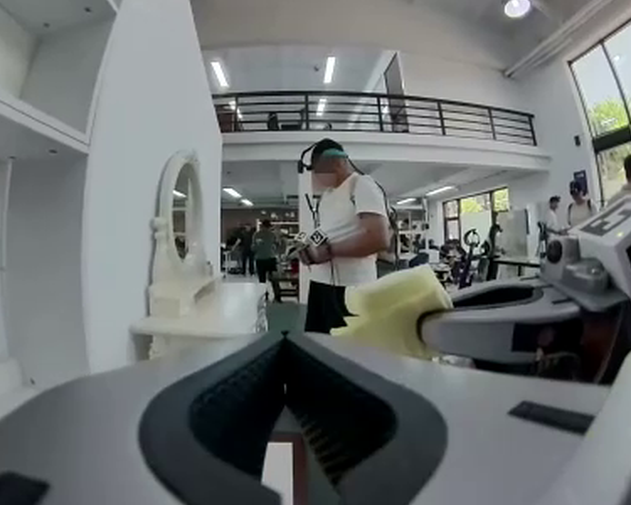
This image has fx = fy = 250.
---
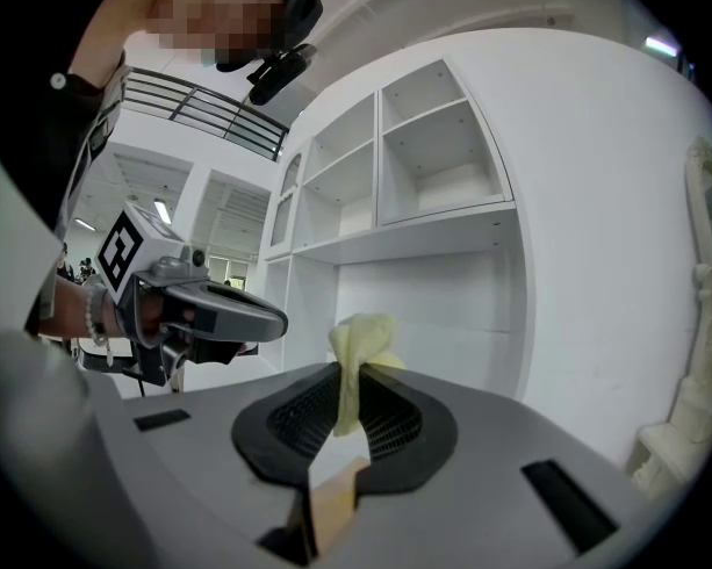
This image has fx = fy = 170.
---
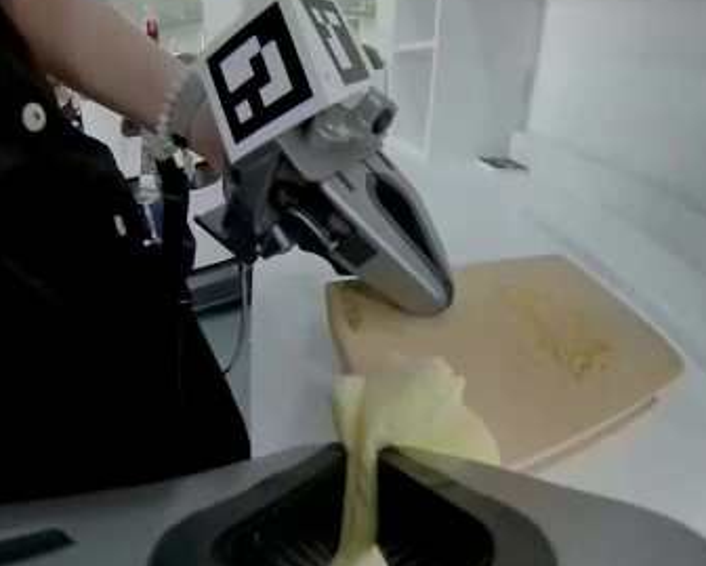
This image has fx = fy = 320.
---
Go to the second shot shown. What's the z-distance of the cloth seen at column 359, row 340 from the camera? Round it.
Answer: 0.1 m.
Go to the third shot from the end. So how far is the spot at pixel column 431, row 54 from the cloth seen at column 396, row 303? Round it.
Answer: 6.0 m.
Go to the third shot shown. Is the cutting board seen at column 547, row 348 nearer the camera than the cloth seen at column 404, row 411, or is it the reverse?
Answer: The cloth.
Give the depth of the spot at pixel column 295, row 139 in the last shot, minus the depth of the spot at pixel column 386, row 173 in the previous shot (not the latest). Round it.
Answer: -0.3 m.
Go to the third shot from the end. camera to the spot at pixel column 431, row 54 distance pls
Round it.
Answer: 4.1 m.
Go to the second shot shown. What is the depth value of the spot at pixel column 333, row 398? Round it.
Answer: 0.1 m.
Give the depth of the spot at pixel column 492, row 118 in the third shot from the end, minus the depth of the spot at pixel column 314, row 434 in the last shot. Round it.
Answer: 4.2 m.
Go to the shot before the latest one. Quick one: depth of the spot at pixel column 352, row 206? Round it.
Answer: 0.8 m.
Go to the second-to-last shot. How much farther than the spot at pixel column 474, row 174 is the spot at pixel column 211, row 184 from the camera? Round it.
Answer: 1.3 m.
